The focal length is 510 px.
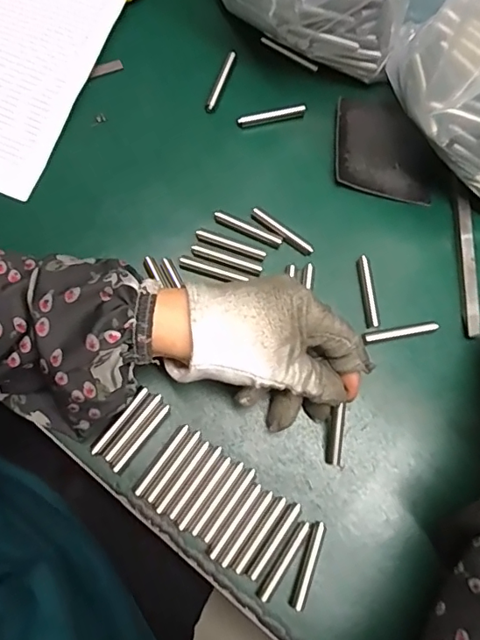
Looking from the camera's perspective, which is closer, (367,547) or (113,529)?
(367,547)

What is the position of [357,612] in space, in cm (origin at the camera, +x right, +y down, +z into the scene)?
(6.8, 16.8, 29.3)

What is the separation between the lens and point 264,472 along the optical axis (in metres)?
0.307

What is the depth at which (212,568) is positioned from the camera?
0.956 feet

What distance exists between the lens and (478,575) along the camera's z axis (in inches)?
9.54

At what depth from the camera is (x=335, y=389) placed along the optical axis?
29.0 centimetres

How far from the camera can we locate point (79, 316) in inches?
10.04

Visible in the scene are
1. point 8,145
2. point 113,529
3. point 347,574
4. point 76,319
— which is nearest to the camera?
point 76,319

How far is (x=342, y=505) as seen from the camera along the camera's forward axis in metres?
0.306

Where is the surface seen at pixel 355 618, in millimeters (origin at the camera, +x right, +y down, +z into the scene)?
(66, 171, 292)

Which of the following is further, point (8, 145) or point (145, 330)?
point (8, 145)

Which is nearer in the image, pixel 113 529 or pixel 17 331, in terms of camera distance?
pixel 17 331

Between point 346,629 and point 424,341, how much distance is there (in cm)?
17.7

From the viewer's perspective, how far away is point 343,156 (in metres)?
0.355

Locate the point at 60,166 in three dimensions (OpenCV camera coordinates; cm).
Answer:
(-12.3, -10.5, 34.9)

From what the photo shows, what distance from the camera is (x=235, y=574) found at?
0.948ft

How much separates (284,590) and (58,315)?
0.651 ft

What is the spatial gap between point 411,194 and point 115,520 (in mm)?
349

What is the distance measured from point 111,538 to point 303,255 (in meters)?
0.282

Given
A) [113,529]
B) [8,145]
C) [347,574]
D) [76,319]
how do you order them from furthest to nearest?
[113,529] > [8,145] > [347,574] > [76,319]

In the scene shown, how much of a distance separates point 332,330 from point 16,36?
0.308 meters

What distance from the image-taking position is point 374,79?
0.369 metres

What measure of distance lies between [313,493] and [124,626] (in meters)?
0.154
